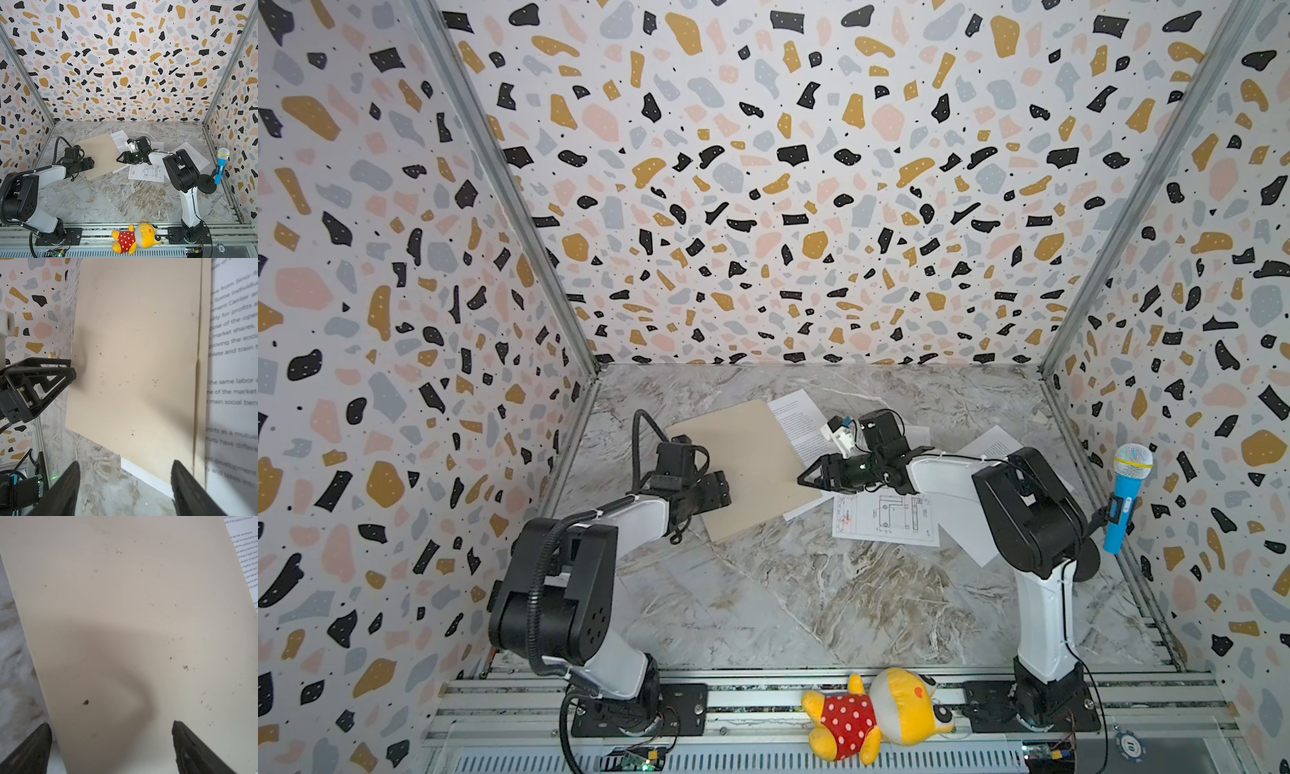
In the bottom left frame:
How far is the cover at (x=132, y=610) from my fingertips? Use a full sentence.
Right now, the cover at (x=132, y=610) is 8.3 centimetres from the gripper tips.
